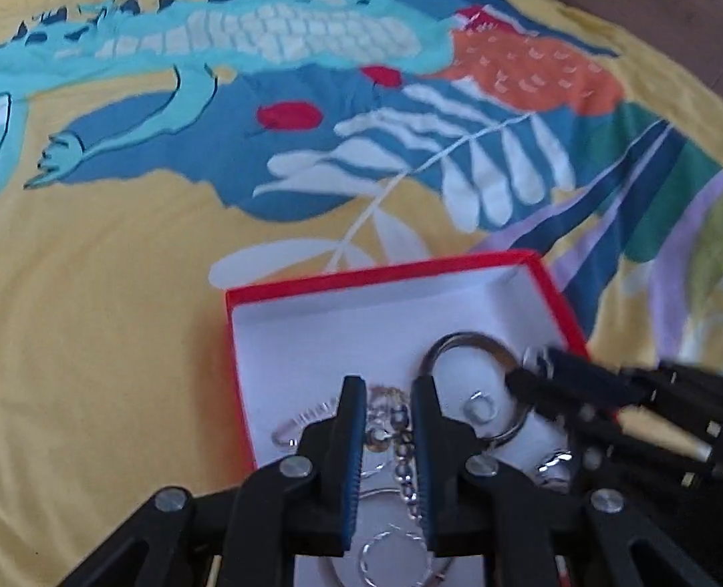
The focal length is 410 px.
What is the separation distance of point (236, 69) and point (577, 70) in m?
0.41

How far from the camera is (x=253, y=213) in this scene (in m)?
0.27

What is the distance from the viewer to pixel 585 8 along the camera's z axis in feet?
2.18

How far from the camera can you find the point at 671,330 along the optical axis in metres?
0.28

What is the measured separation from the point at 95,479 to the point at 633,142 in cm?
55.6

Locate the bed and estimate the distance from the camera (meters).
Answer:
[95,246], 0.236 meters

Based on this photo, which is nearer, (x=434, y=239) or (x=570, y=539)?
(x=570, y=539)

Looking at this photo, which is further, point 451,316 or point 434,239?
point 434,239

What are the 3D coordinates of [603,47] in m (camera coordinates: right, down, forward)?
(0.348, -0.361, 0.443)

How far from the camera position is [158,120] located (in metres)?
0.32

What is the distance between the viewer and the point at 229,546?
0.179ft

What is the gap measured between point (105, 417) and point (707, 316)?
47.5 centimetres

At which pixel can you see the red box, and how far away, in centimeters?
(395, 276), 24.2 centimeters

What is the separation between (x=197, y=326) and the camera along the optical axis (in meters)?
0.23

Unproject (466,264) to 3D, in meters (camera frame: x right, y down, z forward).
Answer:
(0.067, -0.019, 0.255)

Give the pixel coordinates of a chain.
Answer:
(403, 466)

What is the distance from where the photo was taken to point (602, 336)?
0.901 feet

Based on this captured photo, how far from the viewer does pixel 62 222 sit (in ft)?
0.79

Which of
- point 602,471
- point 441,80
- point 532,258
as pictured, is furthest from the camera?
point 441,80

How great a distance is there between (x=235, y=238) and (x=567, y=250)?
0.26 meters
